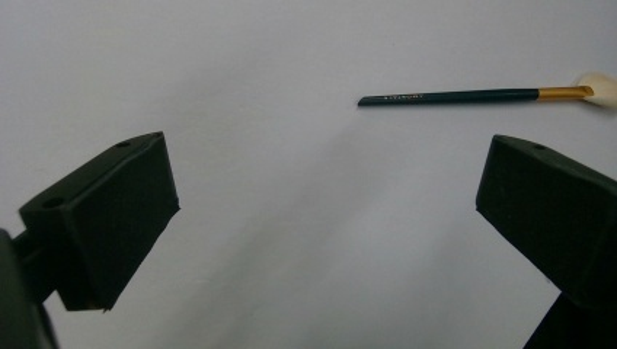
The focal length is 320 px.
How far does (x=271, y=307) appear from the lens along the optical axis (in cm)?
14.9

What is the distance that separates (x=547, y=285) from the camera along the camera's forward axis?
15.9cm

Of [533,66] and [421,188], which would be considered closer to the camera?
[421,188]

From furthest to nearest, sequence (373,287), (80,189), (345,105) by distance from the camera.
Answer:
1. (345,105)
2. (373,287)
3. (80,189)

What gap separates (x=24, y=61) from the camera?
0.185 meters

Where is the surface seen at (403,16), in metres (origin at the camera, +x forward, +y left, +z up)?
(0.211, -0.064, 0.106)

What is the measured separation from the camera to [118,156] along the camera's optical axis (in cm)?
7.4

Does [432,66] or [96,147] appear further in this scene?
[432,66]

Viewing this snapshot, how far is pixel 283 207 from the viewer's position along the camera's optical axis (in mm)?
165

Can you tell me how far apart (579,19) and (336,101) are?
7.30 inches

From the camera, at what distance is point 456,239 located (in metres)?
0.164

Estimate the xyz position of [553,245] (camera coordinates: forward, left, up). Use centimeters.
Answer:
(7.0, -5.5, -1.6)

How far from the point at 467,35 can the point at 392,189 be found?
0.123 meters

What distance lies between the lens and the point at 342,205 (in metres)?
0.167

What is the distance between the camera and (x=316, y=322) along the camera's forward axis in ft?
0.486

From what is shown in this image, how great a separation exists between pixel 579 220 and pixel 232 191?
140 millimetres

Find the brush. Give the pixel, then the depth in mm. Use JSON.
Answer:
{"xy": [466, 95], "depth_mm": 189}

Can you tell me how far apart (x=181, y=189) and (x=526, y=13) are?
0.254 meters
